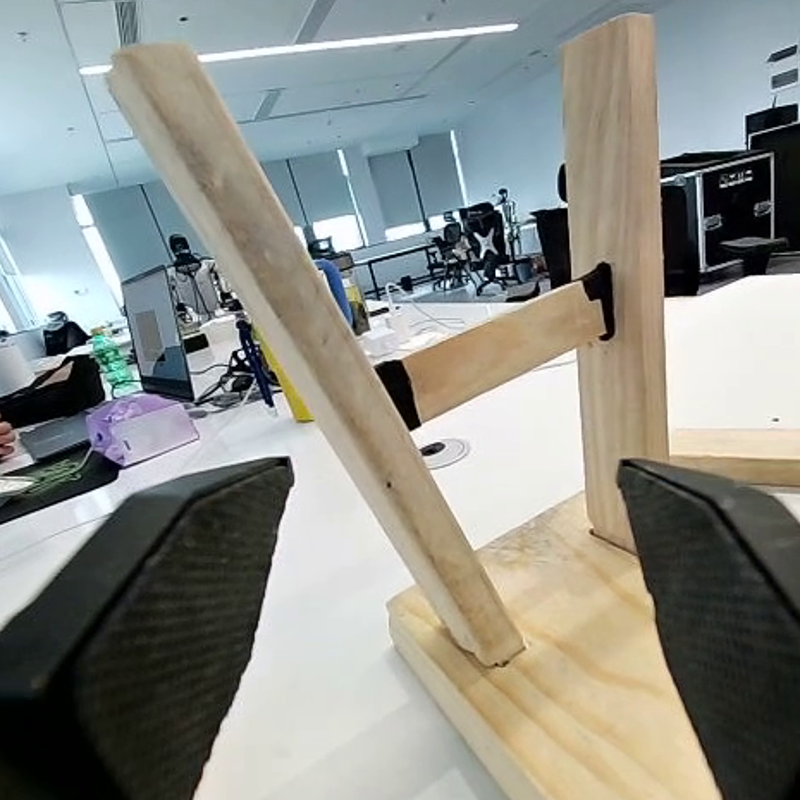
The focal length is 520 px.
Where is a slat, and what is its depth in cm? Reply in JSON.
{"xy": [164, 92], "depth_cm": 12.2}
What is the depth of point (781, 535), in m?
0.062
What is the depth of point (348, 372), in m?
0.153
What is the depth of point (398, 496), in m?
0.166
